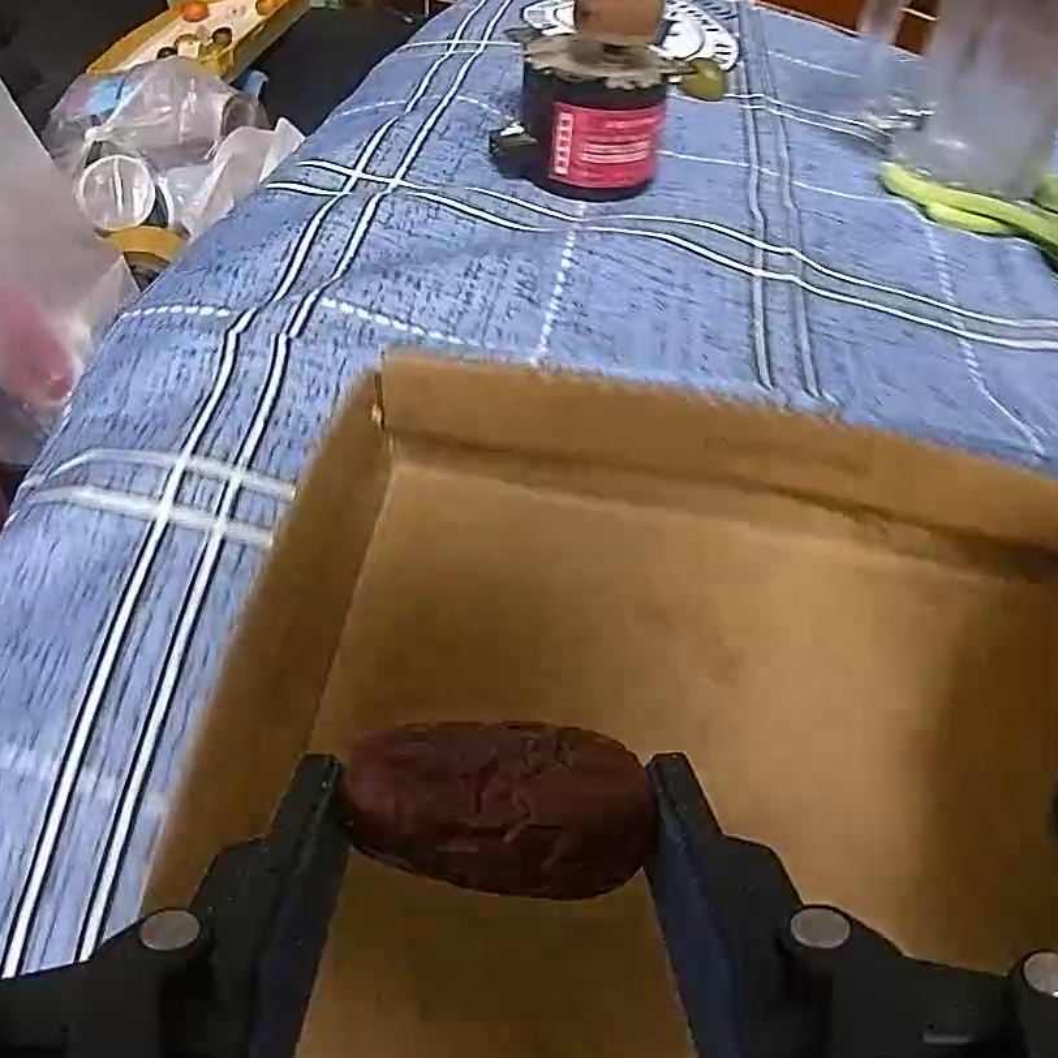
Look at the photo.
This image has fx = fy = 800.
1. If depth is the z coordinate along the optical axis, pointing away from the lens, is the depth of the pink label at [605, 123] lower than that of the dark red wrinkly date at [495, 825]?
No
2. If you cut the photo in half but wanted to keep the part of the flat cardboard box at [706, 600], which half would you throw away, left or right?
Left
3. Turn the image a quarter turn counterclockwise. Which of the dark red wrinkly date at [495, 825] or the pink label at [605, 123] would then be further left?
The pink label
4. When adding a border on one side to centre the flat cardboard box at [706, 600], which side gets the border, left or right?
Right
